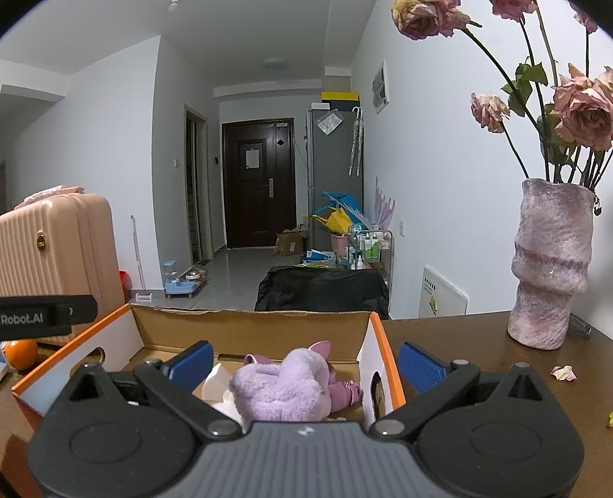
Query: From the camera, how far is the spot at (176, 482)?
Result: I'd say 37 millimeters.
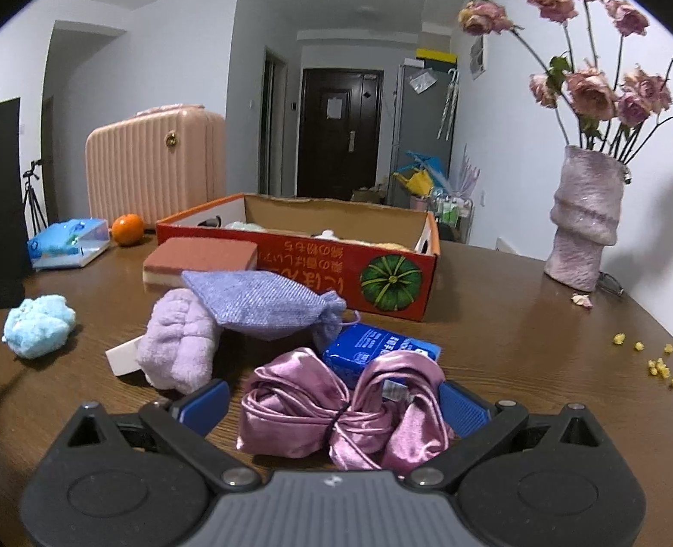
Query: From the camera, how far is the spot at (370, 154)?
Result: I'd say 4457 millimeters.
